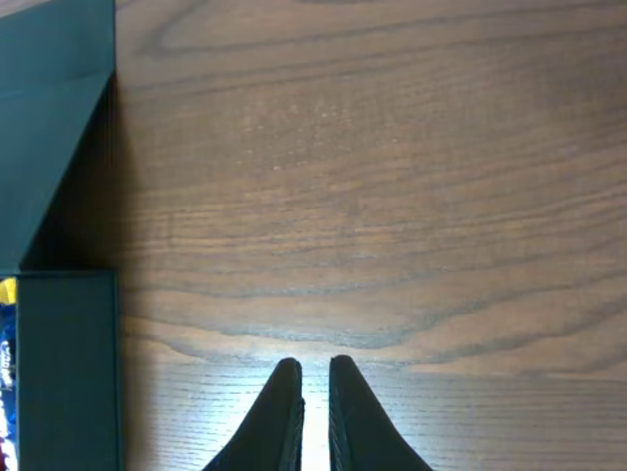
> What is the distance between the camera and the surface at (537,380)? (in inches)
9.3 in
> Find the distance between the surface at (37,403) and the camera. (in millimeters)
260 mm
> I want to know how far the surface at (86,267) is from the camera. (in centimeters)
34.1 cm
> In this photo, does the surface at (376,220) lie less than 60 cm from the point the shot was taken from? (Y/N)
Y
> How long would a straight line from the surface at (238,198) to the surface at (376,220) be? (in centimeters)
10.0 cm
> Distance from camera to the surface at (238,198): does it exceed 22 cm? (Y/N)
Y
